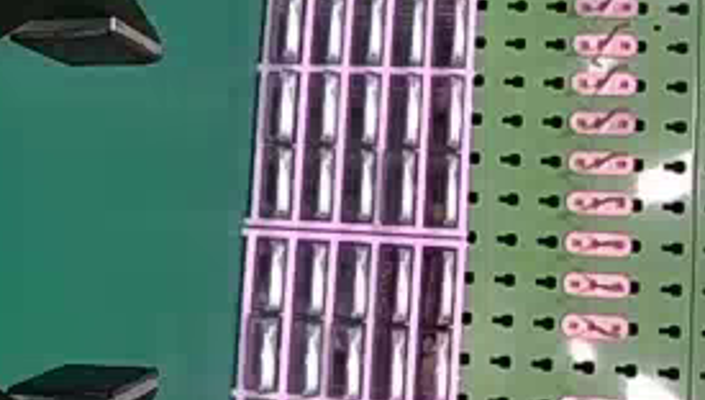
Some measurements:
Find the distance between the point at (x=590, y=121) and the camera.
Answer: 66.2cm
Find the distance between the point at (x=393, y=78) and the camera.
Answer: 56.3cm
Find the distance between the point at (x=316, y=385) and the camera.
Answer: 53.9cm
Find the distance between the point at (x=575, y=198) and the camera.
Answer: 65.6cm
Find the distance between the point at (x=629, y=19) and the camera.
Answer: 66.5cm
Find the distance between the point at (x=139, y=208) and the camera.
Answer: 41.5cm
